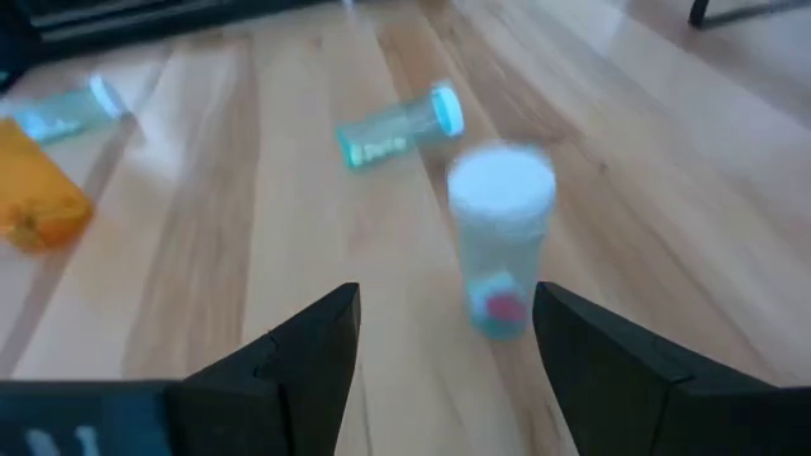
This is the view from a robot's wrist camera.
To push the orange bottle at (46, 208) toward the white cap at (502, 175), should I put my hand on the left or right side of the orange bottle at (46, 208), as seen from the camera? Left
A curtain drawn across the picture starting from the left side would cover which first, the orange bottle at (46, 208) or the white cap at (502, 175)? The orange bottle
Does the white cap at (502, 175) fail to be nearer the lens than the orange bottle at (46, 208)? No
